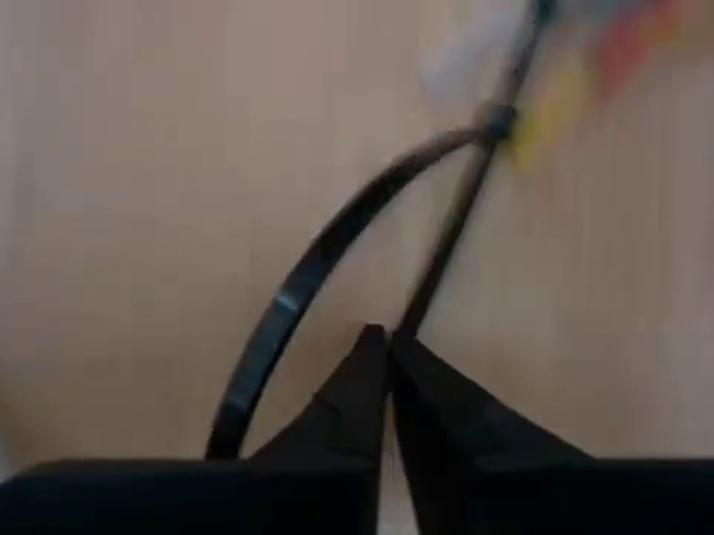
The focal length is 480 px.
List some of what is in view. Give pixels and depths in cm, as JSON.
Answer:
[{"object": "ziptie", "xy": [316, 259], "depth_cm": 9.8}]

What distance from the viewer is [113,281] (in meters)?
0.090

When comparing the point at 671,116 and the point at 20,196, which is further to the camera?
the point at 671,116

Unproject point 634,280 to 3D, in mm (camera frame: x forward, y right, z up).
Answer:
(109, 62, -3)

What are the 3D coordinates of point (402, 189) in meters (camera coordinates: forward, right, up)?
(0.102, 0.009, 0.016)

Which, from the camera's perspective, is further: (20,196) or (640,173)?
(640,173)

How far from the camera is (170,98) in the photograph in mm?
92

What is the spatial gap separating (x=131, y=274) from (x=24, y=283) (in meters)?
0.019

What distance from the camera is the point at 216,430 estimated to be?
0.305 feet

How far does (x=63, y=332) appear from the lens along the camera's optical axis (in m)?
0.088

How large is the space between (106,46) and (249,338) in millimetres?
62

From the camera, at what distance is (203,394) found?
93 millimetres

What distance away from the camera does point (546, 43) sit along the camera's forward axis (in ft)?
0.349

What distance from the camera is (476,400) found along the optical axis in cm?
7.3

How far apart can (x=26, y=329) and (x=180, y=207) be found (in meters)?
0.036

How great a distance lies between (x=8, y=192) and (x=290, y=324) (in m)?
0.058

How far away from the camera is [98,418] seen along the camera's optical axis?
89 mm
